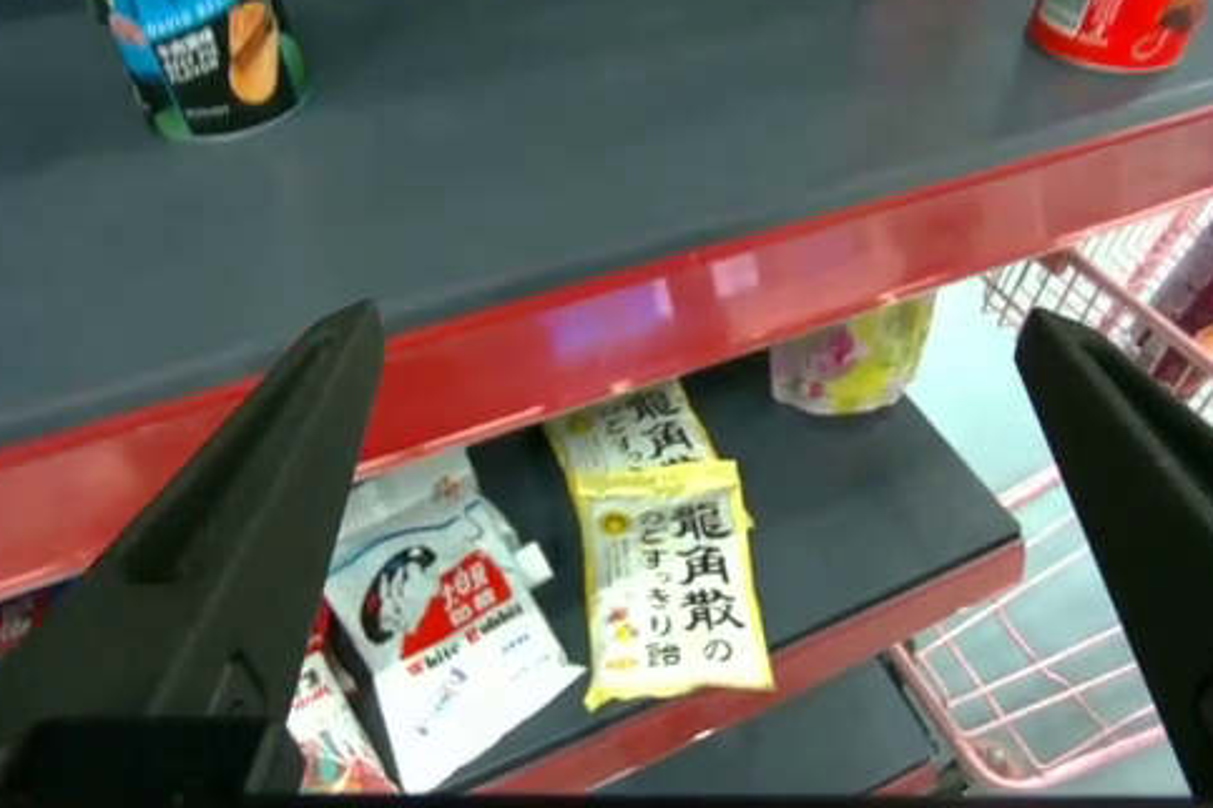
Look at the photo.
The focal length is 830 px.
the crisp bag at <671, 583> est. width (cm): 12.8
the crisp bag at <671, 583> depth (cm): 62.1
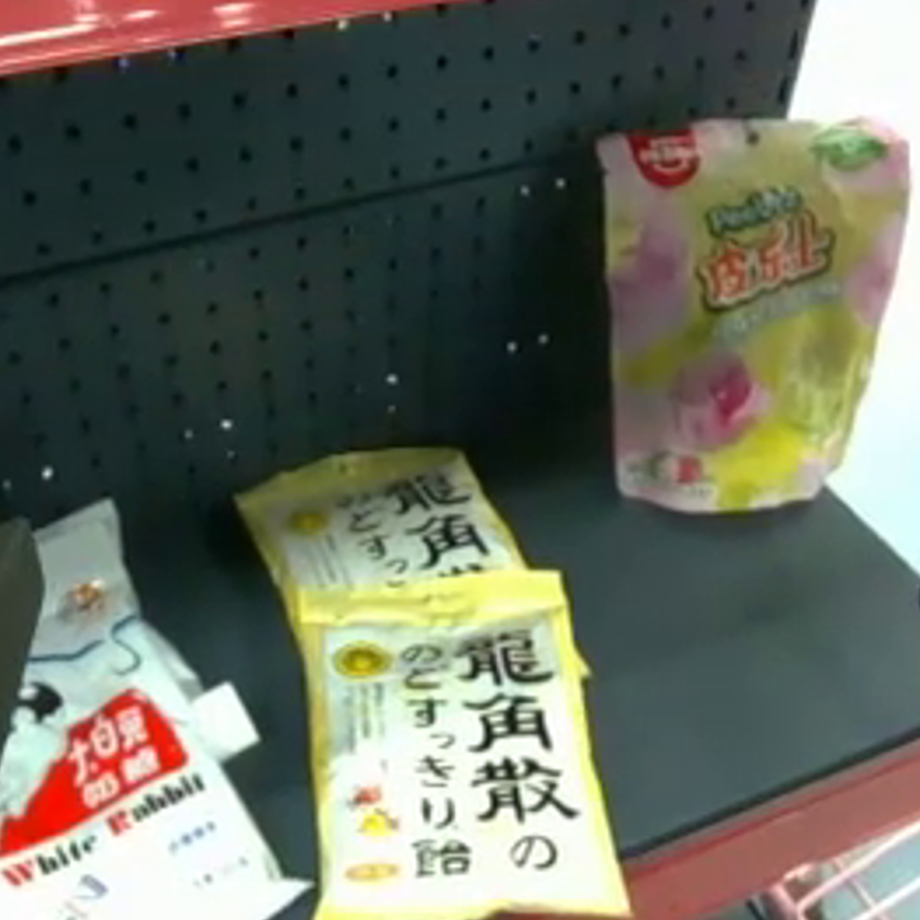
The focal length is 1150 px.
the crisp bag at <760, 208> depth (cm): 58.6
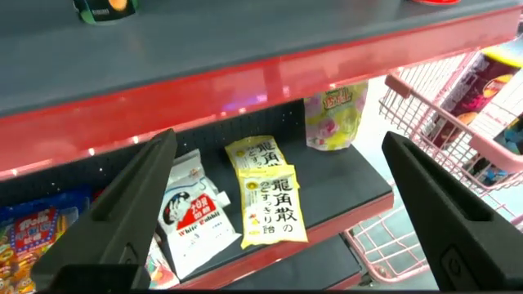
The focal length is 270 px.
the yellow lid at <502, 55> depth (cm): 46.9
